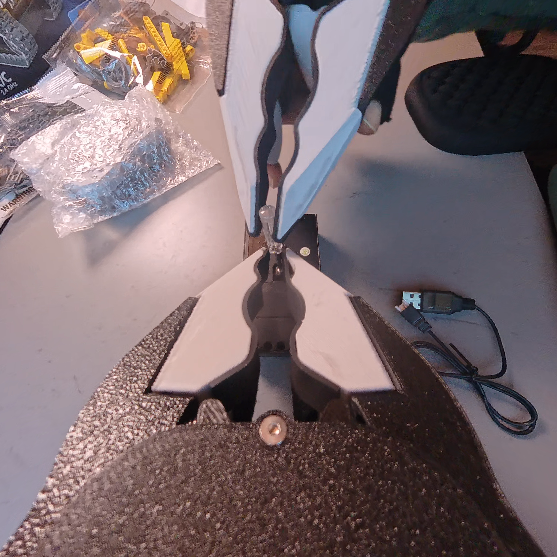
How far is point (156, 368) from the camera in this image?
70 millimetres

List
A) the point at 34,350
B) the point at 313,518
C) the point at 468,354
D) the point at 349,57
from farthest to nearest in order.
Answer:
1. the point at 34,350
2. the point at 468,354
3. the point at 349,57
4. the point at 313,518

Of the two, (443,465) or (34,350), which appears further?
(34,350)

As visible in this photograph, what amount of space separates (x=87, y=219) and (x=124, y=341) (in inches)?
4.32

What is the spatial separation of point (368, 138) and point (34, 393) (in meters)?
0.357

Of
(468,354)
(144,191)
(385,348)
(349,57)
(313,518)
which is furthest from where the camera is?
(144,191)

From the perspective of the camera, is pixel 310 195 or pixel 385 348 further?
pixel 310 195

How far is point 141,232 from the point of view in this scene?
22.2cm

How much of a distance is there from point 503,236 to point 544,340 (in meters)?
0.083

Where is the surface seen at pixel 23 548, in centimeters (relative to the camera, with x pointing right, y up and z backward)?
(-4.3, -4.5, -4.1)

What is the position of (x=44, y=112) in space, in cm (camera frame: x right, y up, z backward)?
(-25.8, 18.3, -26.8)

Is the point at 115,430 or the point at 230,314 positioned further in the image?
the point at 230,314

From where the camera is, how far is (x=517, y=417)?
14.7 centimetres

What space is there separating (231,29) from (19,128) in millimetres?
310

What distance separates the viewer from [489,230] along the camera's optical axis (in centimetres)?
19.8

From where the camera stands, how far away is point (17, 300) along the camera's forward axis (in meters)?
0.202

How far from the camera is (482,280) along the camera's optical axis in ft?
0.599

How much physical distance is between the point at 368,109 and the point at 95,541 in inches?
6.41

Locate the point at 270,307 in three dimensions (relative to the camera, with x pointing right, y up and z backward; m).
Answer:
(-0.006, -0.021, -0.177)

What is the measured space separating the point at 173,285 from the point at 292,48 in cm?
17.0

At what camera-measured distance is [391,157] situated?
0.237 m

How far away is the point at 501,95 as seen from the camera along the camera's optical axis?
0.230 meters

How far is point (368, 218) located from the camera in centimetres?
21.2
